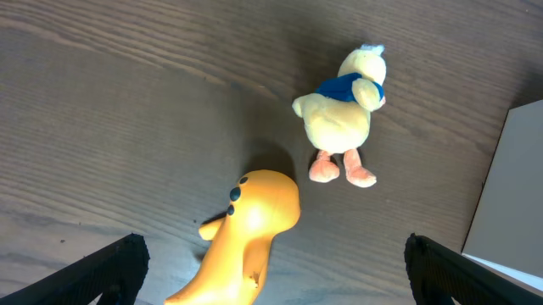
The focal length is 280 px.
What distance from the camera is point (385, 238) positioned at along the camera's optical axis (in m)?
0.306

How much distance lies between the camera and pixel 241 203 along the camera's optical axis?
243 millimetres

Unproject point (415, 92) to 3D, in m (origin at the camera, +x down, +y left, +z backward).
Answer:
(-0.073, -0.171, -0.332)

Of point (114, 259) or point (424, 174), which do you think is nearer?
point (114, 259)

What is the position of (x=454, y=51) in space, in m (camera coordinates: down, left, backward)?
(-0.128, -0.227, -0.343)

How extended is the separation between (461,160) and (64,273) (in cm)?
37.7

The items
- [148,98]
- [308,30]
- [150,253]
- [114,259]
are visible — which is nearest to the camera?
[114,259]

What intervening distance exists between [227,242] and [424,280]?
179 mm

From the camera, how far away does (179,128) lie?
307 millimetres

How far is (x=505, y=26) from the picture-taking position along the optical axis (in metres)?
0.353

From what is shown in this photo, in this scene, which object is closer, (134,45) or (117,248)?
(117,248)

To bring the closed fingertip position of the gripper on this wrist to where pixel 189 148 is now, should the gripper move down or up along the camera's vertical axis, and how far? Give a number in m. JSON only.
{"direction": "up", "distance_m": 0.038}

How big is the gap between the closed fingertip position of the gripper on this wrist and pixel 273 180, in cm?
15.9

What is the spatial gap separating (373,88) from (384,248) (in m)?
0.178

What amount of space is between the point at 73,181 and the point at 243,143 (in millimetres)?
187

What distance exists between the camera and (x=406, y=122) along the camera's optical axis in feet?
1.070

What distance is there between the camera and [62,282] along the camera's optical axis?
0.062 metres

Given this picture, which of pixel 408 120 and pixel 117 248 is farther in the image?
pixel 408 120

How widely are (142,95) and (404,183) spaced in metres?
0.315

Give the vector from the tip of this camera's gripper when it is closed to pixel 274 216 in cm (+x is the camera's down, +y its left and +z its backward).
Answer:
(2.2, -0.1, -14.7)

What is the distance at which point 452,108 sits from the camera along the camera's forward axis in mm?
333

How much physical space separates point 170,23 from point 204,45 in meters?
0.049

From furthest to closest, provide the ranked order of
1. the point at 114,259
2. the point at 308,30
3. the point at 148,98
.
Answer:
the point at 308,30, the point at 148,98, the point at 114,259

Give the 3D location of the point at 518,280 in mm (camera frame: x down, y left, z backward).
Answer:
(132, -251, -280)

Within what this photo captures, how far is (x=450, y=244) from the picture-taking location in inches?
12.20

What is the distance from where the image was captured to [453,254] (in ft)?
0.251

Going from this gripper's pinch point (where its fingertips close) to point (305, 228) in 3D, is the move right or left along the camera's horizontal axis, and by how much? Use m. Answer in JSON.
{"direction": "right", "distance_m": 0.035}
